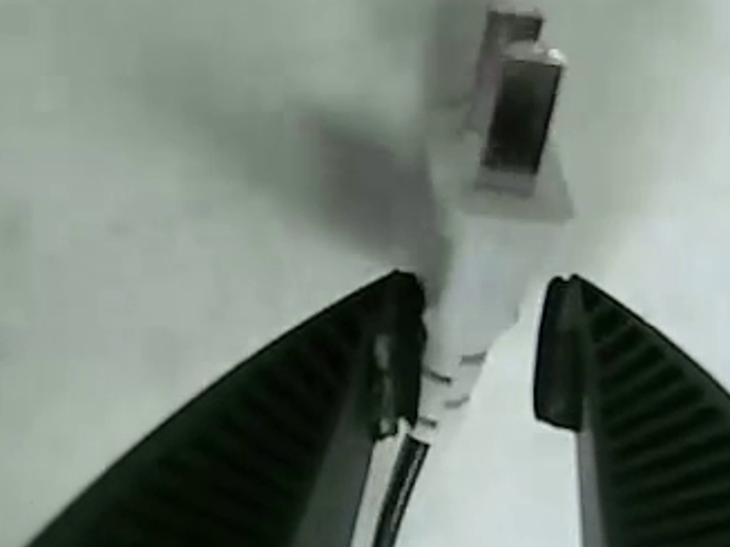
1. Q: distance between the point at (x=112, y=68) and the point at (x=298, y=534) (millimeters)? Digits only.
61
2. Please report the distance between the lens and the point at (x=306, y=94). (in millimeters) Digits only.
122
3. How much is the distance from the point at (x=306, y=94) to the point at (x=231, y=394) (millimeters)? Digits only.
36
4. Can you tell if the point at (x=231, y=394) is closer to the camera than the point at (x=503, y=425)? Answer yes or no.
Yes
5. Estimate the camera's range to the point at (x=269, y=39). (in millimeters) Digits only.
119
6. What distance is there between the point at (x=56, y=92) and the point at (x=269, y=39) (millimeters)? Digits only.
27
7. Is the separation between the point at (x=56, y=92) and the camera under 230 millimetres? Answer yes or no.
Yes
